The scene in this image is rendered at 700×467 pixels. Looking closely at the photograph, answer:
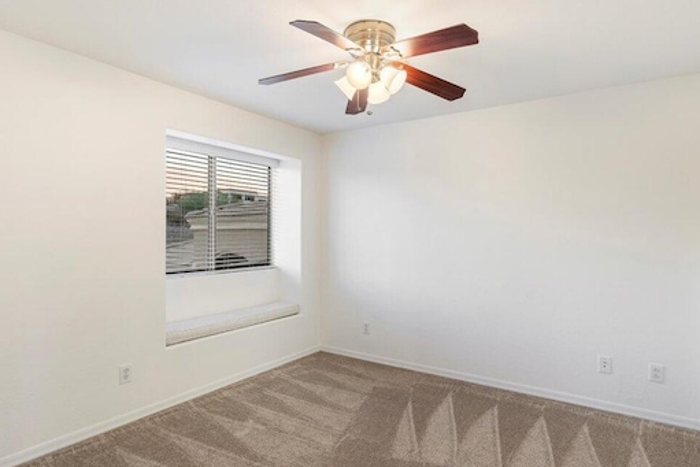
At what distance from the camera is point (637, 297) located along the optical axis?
2.93 m

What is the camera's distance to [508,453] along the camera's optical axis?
2423 millimetres

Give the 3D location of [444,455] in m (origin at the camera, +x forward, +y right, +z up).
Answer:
(2.41, 0.55, -1.28)

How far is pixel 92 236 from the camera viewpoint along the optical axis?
2661 mm

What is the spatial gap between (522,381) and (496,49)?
8.24 ft

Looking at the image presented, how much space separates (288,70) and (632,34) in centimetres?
197

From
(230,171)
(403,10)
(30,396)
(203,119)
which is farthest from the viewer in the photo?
(230,171)

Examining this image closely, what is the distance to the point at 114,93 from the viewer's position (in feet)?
9.05

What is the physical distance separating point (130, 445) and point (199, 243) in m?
1.80

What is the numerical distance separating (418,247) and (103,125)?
2.65 meters

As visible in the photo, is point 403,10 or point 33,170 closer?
point 403,10

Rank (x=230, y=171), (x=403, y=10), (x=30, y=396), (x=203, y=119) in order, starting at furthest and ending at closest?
(x=230, y=171) > (x=203, y=119) > (x=30, y=396) > (x=403, y=10)

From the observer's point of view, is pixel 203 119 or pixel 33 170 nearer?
pixel 33 170

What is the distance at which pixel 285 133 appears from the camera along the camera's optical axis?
4100mm

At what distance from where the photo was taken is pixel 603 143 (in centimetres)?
304

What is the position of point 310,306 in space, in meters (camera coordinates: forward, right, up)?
(4.43, -0.42, -0.77)

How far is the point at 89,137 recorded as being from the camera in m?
2.65

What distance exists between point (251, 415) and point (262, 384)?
60 centimetres

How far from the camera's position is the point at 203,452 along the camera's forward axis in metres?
2.43

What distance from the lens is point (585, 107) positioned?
10.2 ft

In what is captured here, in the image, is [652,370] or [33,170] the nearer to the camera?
[33,170]

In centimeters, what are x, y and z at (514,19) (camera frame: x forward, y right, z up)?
(208, 82, 106)

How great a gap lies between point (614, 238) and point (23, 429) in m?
3.93
